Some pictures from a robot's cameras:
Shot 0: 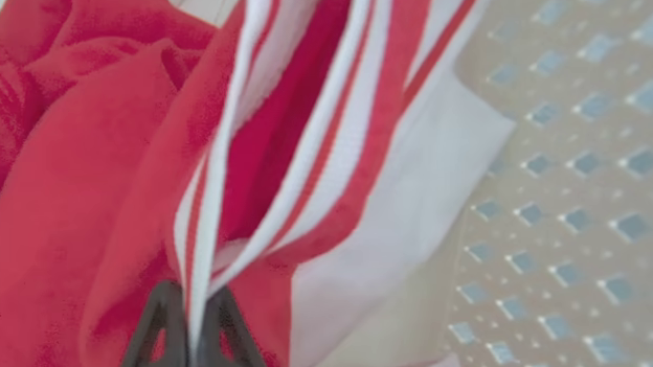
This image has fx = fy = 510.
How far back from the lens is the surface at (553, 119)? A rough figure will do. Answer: 15 centimetres.
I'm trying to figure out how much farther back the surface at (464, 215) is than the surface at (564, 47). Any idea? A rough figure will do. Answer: 3 centimetres.
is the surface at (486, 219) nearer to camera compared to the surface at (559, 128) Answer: No.
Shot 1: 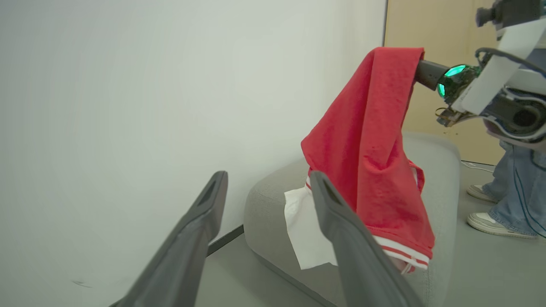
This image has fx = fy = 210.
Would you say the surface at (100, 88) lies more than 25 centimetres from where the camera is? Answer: Yes.
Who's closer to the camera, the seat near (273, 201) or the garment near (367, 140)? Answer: The garment.
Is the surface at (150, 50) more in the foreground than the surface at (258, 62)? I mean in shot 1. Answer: Yes.
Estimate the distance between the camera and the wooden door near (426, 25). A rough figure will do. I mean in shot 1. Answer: 150 centimetres.
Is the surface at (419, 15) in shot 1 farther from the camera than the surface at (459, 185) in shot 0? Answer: Yes.
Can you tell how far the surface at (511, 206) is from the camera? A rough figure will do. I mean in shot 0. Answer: 16 centimetres.
